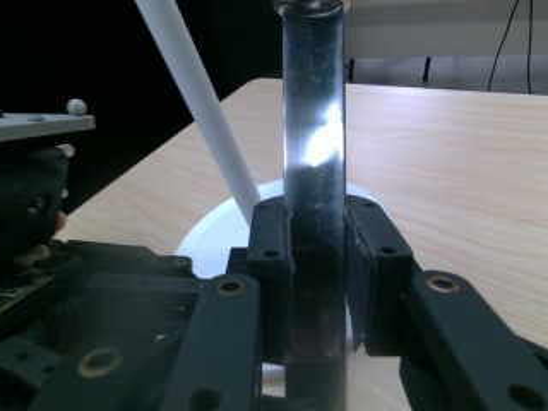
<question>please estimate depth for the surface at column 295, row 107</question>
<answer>About 0.095 m.</answer>
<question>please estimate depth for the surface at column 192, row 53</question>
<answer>About 0.210 m.</answer>
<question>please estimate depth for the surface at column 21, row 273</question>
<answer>About 0.133 m.</answer>
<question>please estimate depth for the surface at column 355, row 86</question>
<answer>About 0.545 m.</answer>
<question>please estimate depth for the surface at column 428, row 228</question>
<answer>About 0.310 m.</answer>
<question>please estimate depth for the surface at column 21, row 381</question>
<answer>About 0.093 m.</answer>
